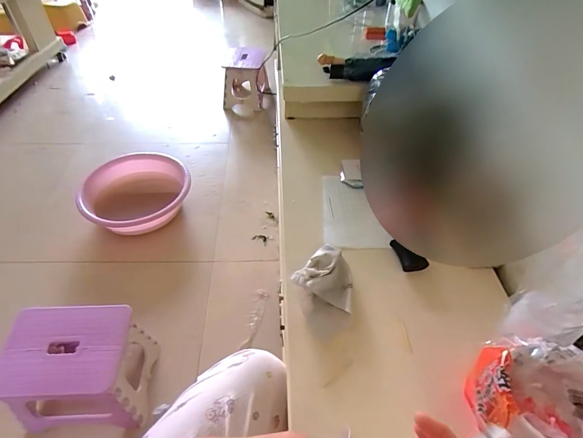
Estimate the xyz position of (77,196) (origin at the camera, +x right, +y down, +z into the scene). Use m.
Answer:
(-0.626, -0.065, 1.009)

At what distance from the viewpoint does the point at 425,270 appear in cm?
71.9

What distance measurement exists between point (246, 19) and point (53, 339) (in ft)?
7.804

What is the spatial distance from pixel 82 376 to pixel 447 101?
87.8cm

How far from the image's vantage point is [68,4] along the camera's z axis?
1881mm

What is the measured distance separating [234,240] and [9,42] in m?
1.574

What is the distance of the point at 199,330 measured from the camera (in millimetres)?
912

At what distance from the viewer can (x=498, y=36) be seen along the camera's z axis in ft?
4.196

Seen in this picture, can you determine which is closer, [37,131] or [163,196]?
[163,196]

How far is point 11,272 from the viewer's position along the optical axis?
976 mm

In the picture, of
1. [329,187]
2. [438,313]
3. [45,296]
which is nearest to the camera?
[438,313]

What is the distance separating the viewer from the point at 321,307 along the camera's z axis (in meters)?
0.623

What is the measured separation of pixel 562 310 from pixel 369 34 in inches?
34.62

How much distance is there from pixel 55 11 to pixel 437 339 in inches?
98.76

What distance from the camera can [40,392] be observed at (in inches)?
23.91

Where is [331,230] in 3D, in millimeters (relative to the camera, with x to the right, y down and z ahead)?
(81, 24, 737)

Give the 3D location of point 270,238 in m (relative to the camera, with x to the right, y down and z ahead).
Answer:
(-0.066, 0.062, 1.116)

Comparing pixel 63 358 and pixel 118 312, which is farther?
pixel 118 312

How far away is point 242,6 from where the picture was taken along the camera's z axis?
249.2 centimetres

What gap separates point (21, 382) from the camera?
2.010 feet

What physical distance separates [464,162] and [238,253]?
65.3cm

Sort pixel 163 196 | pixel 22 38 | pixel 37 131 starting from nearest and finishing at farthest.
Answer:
pixel 163 196 < pixel 37 131 < pixel 22 38

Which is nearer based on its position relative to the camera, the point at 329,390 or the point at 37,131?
the point at 329,390
